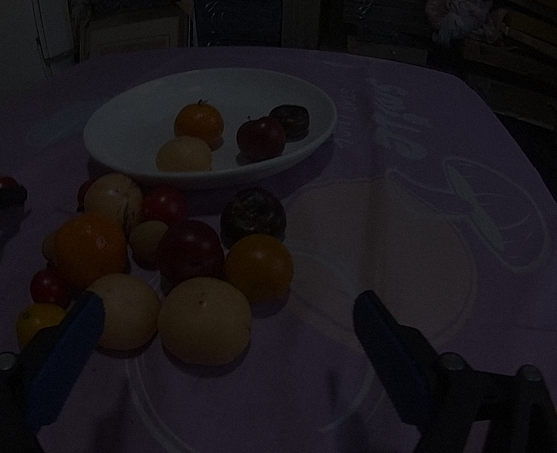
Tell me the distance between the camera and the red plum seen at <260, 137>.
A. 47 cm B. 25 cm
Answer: B
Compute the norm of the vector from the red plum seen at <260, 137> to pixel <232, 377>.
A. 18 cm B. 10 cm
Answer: A
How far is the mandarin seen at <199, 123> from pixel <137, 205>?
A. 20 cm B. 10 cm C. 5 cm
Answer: B
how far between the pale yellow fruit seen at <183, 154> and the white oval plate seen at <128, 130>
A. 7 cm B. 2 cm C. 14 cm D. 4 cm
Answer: C
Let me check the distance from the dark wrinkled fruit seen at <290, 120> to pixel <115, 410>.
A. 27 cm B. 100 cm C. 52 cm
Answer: A
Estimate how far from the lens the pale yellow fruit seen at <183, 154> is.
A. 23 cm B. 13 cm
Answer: A
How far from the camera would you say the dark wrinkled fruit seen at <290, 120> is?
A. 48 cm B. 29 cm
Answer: B
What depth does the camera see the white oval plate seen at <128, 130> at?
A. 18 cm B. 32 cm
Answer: B
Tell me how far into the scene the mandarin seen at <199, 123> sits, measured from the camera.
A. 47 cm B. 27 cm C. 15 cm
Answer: B
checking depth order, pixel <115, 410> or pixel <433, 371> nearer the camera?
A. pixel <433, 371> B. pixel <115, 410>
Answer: A
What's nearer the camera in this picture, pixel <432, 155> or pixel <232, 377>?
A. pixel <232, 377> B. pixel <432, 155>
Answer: A
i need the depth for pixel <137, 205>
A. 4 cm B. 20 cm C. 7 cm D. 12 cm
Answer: B
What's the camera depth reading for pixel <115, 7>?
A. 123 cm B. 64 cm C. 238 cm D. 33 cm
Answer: A
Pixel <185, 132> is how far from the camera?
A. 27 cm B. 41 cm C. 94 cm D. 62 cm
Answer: A
